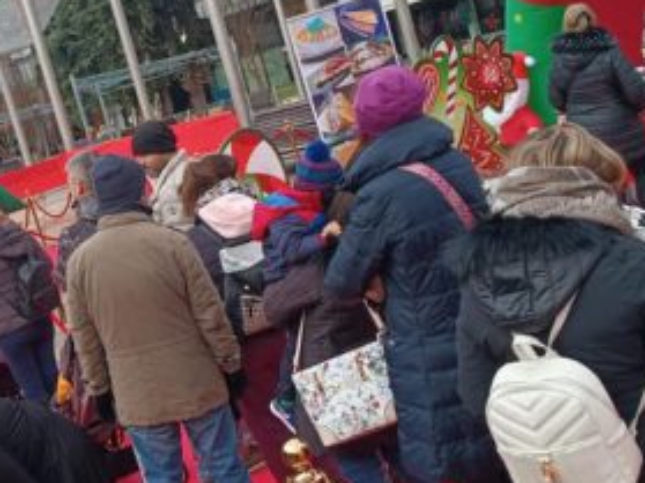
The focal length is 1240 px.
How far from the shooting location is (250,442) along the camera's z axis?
20.7 ft

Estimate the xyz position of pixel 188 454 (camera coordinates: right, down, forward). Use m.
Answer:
(-0.74, 1.18, 6.86)

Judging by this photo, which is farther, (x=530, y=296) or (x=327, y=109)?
(x=327, y=109)

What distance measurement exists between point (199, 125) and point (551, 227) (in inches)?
610

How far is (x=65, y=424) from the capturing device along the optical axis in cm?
363

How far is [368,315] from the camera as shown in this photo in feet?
14.1

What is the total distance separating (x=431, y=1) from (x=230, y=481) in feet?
99.4

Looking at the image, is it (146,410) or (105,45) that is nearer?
(146,410)

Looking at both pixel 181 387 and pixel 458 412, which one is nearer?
pixel 458 412

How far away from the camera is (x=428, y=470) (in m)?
3.61

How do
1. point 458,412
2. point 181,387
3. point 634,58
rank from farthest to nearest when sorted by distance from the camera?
point 634,58 > point 181,387 > point 458,412

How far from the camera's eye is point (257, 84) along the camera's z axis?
39779 mm

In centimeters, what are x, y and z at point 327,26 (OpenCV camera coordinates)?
(3, -174, 1020)

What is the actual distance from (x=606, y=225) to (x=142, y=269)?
2.12 m

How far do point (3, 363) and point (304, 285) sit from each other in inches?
103

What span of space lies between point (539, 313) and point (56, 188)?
17468 mm

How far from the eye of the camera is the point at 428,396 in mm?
3590

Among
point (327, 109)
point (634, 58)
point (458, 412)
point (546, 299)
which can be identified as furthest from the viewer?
point (634, 58)

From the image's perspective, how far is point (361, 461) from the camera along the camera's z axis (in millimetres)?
4397

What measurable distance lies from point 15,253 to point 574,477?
393 cm

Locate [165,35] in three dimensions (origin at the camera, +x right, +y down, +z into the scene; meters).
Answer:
(-5.06, -6.66, 40.03)

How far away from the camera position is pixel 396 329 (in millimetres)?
3717

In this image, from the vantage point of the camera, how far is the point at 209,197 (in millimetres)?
4929
